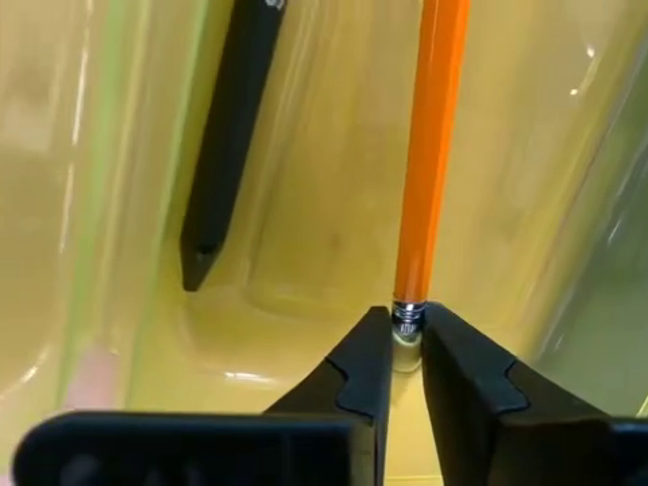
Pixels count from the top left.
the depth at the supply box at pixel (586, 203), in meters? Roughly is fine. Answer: 0.13 meters
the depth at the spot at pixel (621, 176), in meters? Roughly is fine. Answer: 0.12 meters
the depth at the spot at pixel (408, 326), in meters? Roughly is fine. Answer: 0.09 meters
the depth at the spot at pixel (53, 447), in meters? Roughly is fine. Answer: 0.04 meters
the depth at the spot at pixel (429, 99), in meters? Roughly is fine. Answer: 0.08 meters
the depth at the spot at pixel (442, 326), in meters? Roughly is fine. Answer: 0.09 meters
